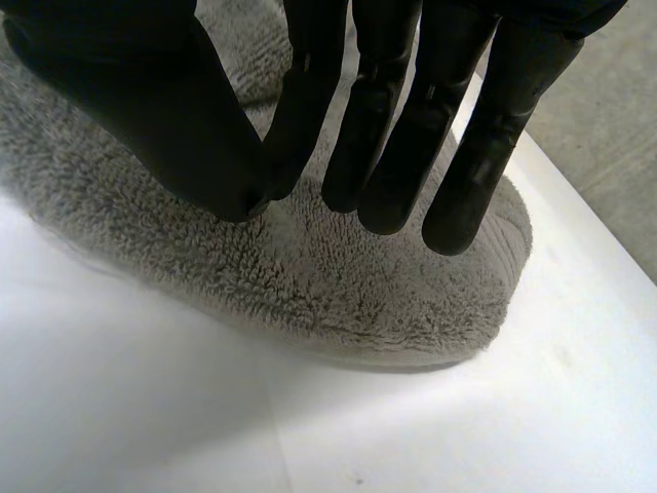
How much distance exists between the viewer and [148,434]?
100mm

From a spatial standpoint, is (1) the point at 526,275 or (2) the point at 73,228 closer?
(2) the point at 73,228

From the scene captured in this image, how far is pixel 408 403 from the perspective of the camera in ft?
0.489

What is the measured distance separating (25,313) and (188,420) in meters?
0.049

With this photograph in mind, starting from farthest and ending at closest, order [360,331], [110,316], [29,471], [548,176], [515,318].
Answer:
[548,176]
[515,318]
[360,331]
[110,316]
[29,471]

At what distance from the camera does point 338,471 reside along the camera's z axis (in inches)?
4.72

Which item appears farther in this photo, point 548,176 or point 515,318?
point 548,176

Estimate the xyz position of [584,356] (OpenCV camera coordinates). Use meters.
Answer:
(0.161, 0.071, 0.249)

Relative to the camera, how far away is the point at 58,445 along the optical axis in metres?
0.089

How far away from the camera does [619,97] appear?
1.701ft

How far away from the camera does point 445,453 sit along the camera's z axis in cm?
14.4

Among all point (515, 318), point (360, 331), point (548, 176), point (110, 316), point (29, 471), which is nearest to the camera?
point (29, 471)

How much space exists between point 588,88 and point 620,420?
0.487 metres

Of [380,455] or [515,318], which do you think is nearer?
[380,455]

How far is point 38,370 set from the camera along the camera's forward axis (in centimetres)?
9.5

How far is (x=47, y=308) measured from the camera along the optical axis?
0.104 meters

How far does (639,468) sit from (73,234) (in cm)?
27.8

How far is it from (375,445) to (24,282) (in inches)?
4.45

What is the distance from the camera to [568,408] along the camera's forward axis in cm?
20.3

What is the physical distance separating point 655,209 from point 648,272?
7.7 cm

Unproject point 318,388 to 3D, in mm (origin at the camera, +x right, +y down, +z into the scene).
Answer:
(-2, 48, 133)

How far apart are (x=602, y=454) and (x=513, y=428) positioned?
0.063m

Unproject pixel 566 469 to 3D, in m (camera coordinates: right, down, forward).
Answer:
(0.105, 0.099, 0.174)
